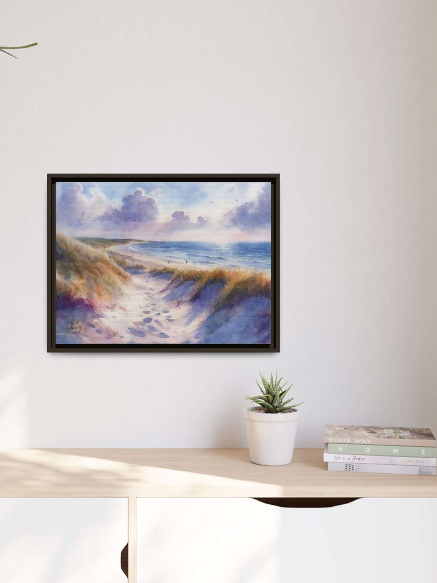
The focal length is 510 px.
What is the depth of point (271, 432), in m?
1.555
